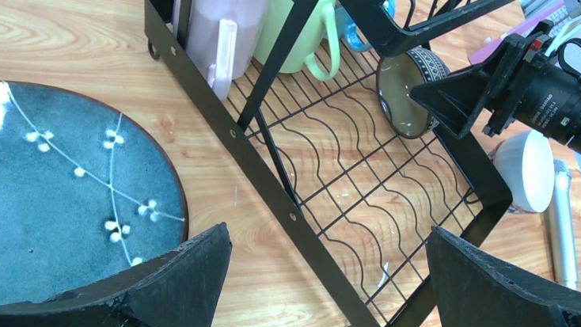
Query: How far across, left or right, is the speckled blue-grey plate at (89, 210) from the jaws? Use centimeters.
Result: It comes to 18.5 cm left.
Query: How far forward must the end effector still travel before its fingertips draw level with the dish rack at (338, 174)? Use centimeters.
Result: I'd say 20.5 cm.
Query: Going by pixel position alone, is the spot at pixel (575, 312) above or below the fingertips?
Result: The spot at pixel (575, 312) appears below the fingertips in the frame.
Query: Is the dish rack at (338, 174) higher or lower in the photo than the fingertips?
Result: The dish rack at (338, 174) is higher in the photo.
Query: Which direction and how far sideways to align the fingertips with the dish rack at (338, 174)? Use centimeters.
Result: Roughly 0.9 cm right.
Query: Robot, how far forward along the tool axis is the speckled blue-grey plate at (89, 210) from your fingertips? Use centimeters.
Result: 7.3 cm or so.
